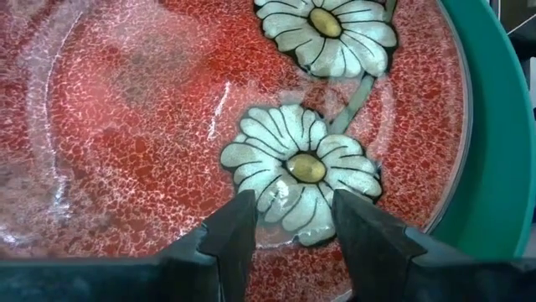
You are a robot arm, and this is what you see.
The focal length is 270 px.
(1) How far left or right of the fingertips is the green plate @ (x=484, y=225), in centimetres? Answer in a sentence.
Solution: It comes to 7.6 cm to the right.
